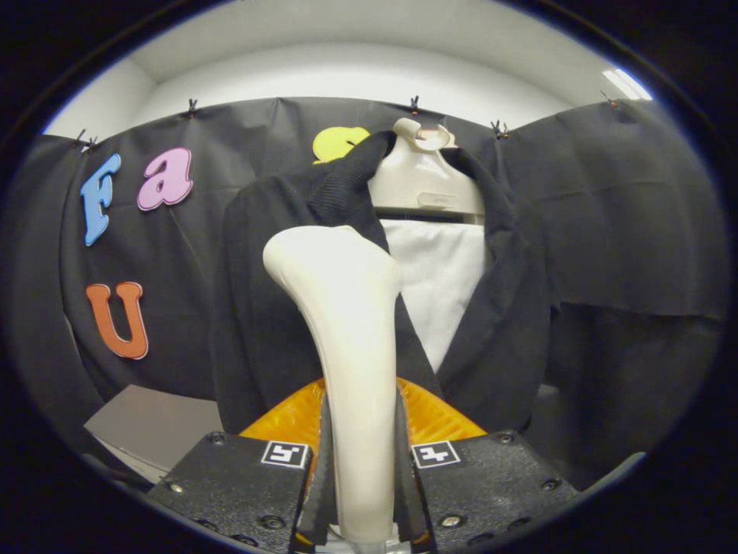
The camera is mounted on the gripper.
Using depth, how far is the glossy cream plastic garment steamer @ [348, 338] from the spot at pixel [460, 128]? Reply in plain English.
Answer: Roughly 103.0 centimeters in a straight line.
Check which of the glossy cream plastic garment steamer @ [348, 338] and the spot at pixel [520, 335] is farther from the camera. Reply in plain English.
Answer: The spot at pixel [520, 335], I'd say.
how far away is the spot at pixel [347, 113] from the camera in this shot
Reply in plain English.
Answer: 63.1 centimeters or so.
